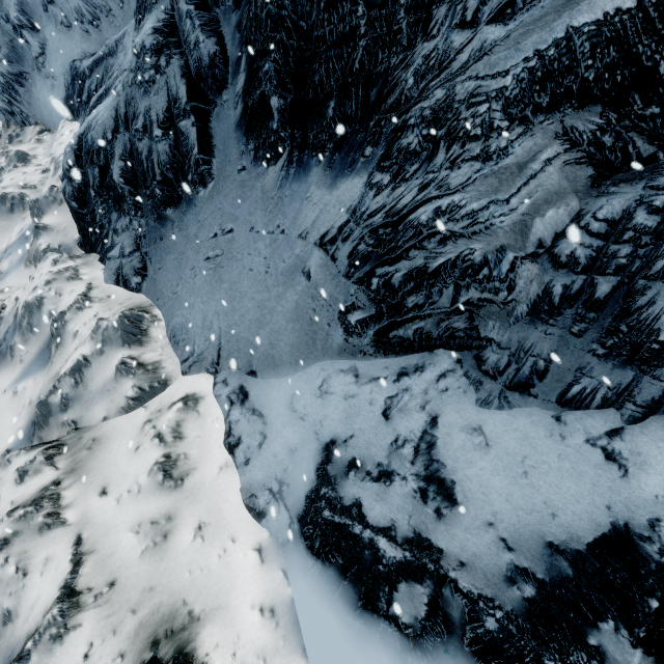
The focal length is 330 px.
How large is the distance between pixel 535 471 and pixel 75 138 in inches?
445

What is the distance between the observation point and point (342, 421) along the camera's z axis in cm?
392

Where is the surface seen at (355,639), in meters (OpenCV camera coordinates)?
(0.22, 2.94, 3.17)

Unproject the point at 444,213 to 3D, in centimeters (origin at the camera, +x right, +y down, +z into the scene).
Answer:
(117, -123, 345)

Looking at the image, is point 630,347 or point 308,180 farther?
point 308,180

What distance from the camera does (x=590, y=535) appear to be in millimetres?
2523

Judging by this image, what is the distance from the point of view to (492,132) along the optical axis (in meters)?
3.23

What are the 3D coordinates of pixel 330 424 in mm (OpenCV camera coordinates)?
(-19, 1114, 3984)

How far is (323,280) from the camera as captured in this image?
452 centimetres

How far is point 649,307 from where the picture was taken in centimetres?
260

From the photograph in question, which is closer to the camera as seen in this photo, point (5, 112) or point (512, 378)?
point (512, 378)

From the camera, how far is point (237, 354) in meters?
5.01

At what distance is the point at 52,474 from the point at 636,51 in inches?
308

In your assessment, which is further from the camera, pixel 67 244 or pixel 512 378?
pixel 67 244

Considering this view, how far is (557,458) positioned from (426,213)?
2.63 m

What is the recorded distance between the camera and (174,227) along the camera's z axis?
645 centimetres

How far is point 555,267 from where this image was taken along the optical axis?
3.02 m

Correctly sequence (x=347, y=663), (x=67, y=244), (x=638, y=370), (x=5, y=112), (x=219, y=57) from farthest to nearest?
(x=5, y=112) > (x=67, y=244) > (x=219, y=57) > (x=347, y=663) > (x=638, y=370)

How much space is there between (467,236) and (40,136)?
66.4 ft

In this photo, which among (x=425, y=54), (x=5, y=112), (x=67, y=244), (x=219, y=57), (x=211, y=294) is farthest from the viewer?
(x=5, y=112)

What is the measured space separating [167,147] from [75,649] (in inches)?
295

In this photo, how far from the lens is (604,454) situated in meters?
2.72

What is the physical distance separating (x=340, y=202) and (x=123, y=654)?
5.42 meters
